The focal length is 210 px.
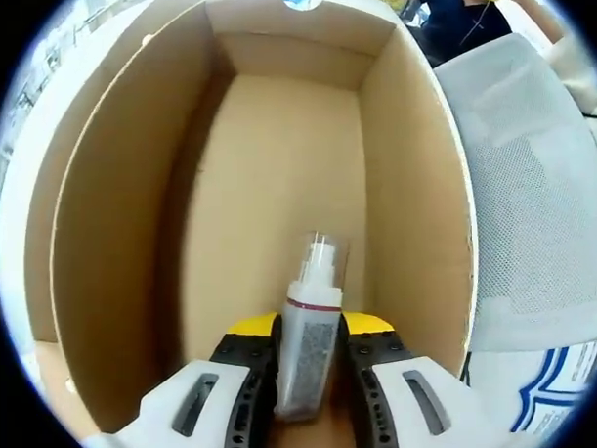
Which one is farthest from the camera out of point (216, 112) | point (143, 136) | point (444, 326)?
point (216, 112)

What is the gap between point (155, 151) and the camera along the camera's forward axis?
0.101 meters

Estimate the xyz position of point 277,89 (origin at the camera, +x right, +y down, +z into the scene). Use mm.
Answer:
(-21, -123, 160)

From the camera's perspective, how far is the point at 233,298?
12.1 centimetres

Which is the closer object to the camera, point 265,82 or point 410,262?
point 410,262

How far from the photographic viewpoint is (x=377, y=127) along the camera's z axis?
5.21 inches

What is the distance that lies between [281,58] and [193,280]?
189 millimetres

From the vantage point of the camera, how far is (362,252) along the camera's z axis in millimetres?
141

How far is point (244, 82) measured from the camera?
0.155 metres

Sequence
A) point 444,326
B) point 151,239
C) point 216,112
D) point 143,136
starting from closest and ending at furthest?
point 444,326
point 143,136
point 151,239
point 216,112

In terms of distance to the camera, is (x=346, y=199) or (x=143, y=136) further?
(x=346, y=199)

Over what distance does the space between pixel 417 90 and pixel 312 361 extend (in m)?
0.150

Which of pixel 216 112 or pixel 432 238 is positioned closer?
pixel 432 238

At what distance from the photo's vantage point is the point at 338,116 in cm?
16.2

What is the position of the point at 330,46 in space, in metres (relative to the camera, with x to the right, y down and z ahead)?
(0.023, -0.144, 0.120)

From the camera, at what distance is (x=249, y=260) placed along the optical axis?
0.127m

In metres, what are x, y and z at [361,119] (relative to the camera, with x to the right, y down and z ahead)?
(0.056, -0.095, 0.164)

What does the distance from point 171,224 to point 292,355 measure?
11.2 cm

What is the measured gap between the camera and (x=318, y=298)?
10.2 centimetres

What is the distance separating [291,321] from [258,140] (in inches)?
4.92

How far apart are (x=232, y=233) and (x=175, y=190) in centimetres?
5.5

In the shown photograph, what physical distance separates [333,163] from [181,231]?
0.121 meters

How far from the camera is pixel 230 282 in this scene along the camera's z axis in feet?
0.402
